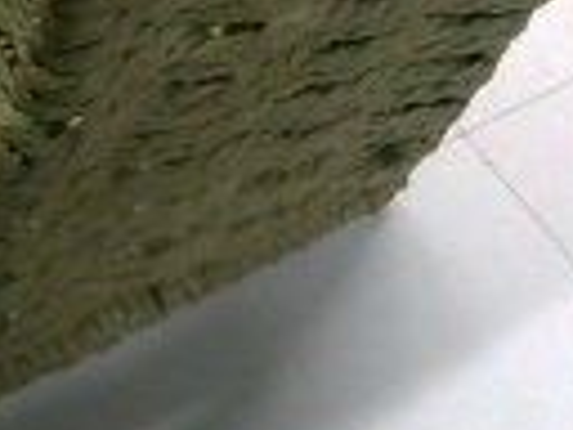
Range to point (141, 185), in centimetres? approx. 13.1 cm
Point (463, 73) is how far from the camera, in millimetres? approx. 162 mm
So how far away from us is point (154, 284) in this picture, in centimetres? approx. 15.5 cm
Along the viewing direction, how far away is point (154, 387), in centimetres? approx. 15.9 cm
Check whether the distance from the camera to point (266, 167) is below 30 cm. yes
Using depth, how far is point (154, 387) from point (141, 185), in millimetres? approx. 43 mm
